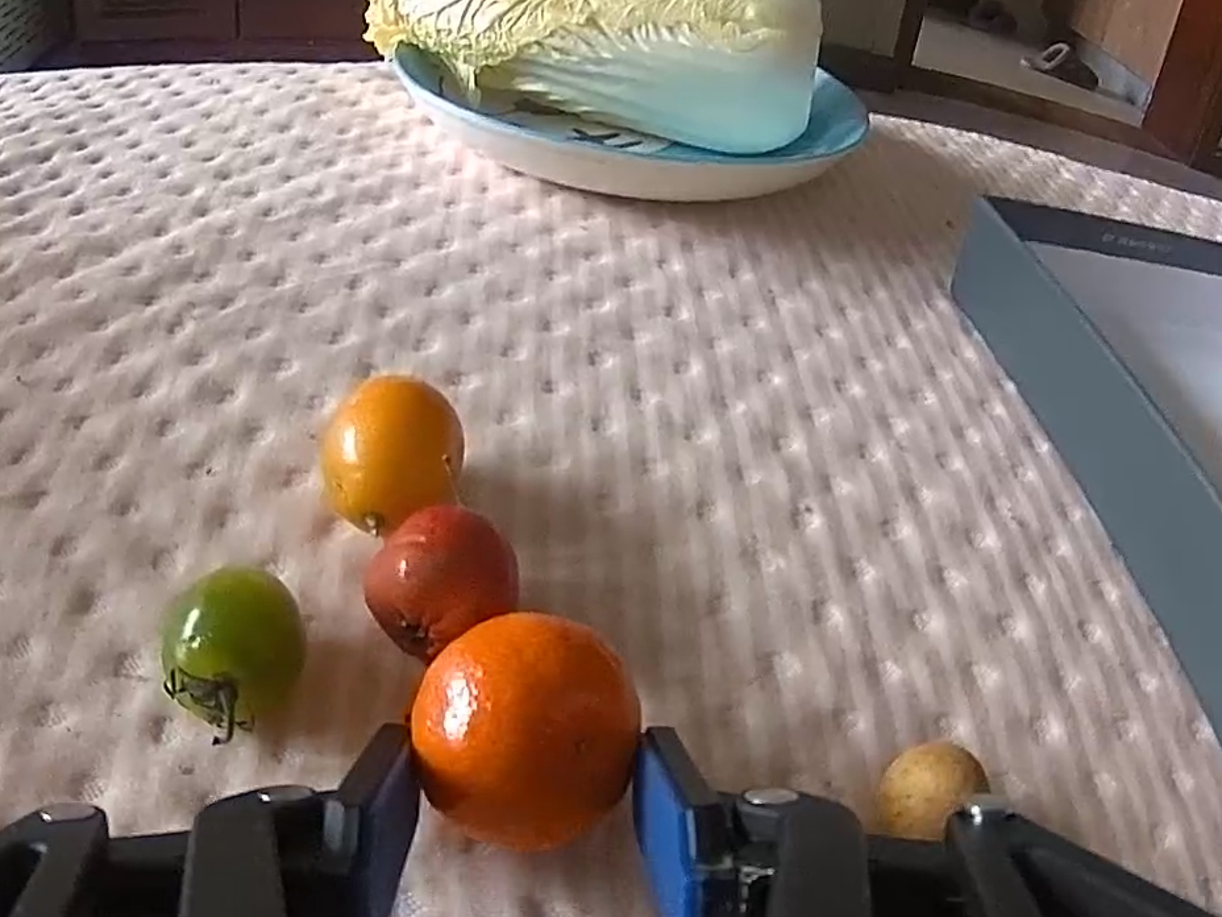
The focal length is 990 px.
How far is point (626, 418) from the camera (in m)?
0.262
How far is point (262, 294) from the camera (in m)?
0.291
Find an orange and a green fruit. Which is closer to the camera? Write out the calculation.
Orange: at (527, 714), depth ≈ 13.4 cm
Green fruit: at (235, 630), depth ≈ 17.3 cm
Compare the depths: 13.4 < 17.3
Closer: orange
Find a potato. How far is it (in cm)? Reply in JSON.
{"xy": [929, 779], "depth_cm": 16.6}
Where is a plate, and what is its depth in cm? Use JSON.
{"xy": [541, 142], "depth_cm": 32.2}
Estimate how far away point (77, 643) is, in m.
0.192
